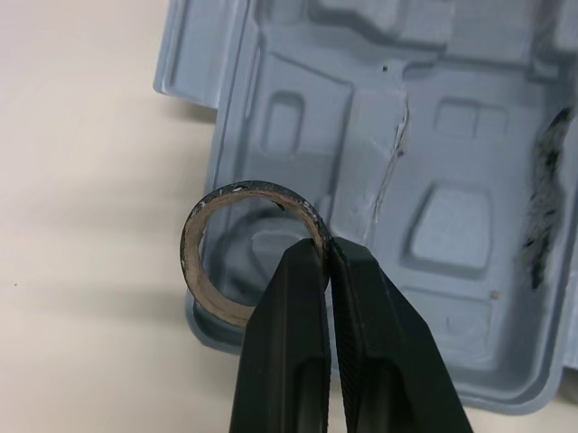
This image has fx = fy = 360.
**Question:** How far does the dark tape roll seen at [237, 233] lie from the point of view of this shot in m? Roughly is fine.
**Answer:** 0.12 m

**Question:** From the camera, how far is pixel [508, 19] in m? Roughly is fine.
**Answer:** 0.12 m

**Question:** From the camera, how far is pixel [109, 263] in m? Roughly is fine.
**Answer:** 0.13 m

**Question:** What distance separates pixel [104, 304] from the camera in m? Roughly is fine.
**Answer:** 0.13 m

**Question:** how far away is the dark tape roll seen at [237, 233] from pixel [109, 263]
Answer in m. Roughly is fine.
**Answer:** 0.05 m

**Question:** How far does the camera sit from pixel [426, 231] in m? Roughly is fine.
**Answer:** 0.12 m

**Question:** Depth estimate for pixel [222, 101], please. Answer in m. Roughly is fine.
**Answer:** 0.12 m

